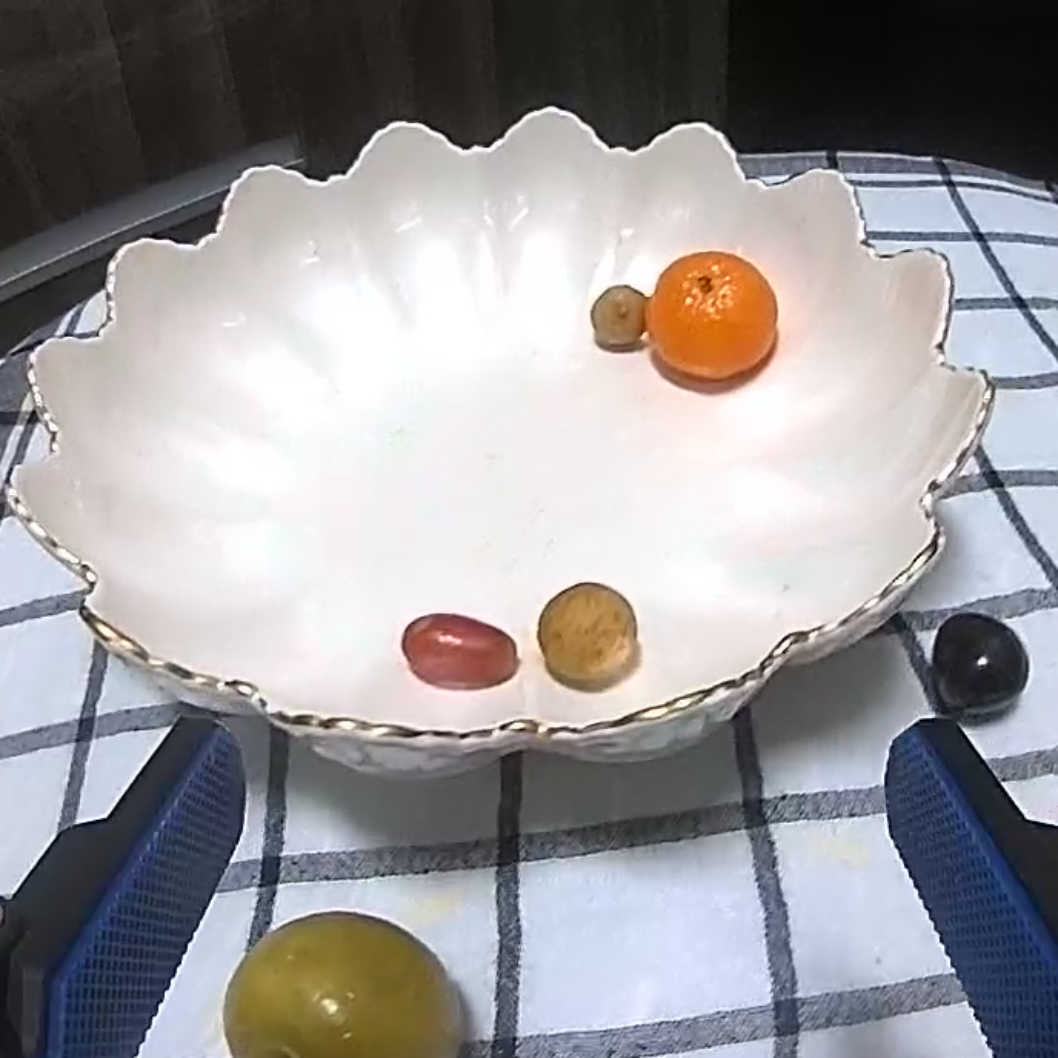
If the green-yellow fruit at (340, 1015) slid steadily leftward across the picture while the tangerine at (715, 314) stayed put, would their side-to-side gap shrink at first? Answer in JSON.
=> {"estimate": "no"}
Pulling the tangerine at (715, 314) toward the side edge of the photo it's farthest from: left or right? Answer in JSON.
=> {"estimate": "left"}
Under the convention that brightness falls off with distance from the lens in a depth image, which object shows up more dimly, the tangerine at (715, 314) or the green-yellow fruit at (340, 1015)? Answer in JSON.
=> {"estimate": "the tangerine"}
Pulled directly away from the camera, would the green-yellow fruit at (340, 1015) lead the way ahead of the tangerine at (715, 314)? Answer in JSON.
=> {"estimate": "no"}
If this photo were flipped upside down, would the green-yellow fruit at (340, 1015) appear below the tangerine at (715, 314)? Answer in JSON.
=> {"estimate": "no"}
